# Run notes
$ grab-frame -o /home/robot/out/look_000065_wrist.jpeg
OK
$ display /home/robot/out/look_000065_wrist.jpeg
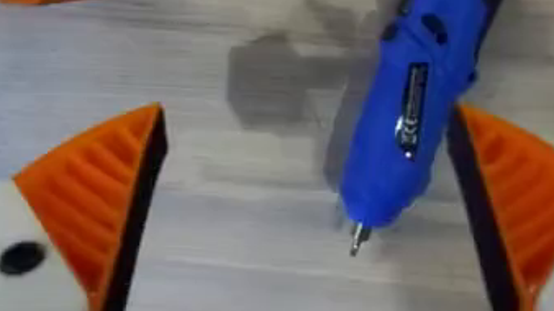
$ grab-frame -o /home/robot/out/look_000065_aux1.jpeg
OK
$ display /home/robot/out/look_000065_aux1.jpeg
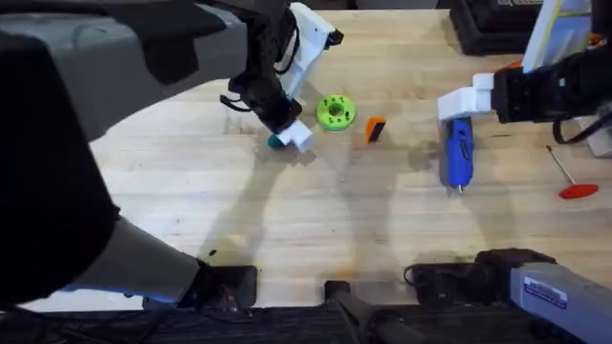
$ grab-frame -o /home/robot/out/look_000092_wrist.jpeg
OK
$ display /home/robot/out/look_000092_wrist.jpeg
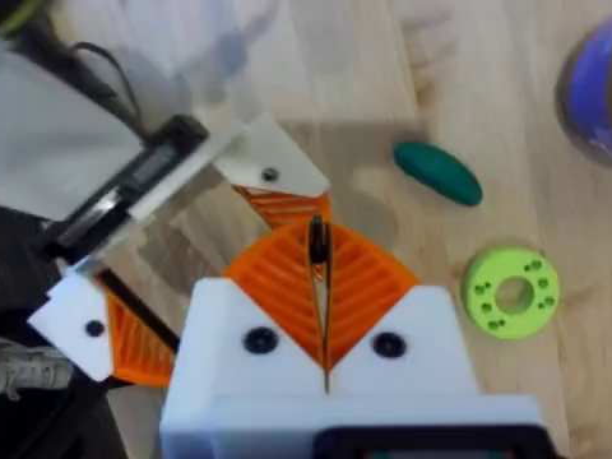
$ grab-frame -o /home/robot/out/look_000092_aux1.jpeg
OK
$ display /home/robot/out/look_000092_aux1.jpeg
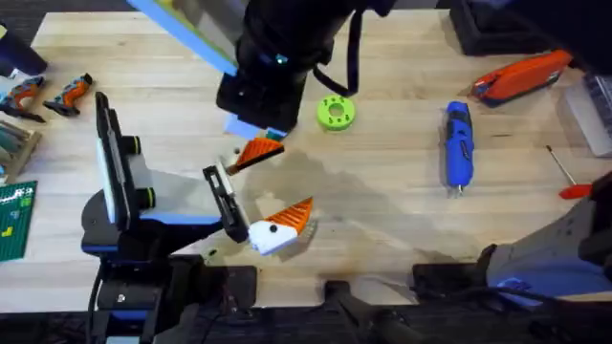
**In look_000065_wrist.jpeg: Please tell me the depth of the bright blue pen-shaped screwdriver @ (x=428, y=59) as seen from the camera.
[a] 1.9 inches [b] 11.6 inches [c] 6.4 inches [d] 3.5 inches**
[b]

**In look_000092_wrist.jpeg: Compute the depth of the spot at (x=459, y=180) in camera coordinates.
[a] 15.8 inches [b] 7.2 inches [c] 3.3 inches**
[a]

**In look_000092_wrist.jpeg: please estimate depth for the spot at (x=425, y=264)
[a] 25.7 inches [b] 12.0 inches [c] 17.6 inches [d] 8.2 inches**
[c]

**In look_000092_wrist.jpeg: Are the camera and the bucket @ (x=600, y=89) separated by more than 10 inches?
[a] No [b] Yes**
[b]

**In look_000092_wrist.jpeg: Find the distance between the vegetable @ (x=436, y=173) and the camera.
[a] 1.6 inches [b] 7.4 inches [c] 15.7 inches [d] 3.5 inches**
[c]

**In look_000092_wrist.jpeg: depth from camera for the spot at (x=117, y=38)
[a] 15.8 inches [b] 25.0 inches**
[a]

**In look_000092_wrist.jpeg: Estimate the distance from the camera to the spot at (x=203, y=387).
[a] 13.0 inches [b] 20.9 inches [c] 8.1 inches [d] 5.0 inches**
[d]

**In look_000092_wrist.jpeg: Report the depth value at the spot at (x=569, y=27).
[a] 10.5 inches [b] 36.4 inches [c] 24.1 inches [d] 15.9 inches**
[d]

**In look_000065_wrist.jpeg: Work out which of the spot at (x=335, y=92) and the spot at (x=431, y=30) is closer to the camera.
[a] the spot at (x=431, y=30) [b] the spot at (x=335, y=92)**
[a]

